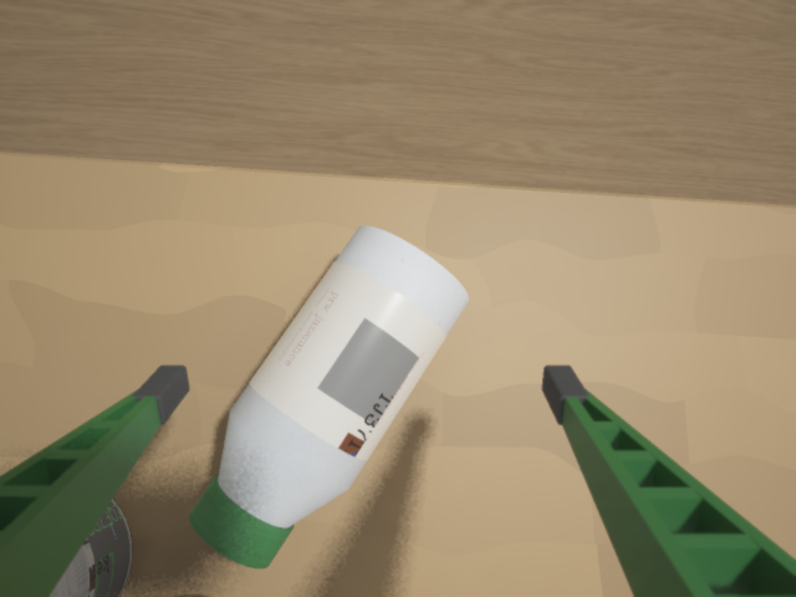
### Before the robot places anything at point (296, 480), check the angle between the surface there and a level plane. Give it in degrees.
32

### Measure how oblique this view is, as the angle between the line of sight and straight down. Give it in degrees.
10

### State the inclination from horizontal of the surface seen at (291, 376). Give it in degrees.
28

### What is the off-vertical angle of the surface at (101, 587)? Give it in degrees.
0

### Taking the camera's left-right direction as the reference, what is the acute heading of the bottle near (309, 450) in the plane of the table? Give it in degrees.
57

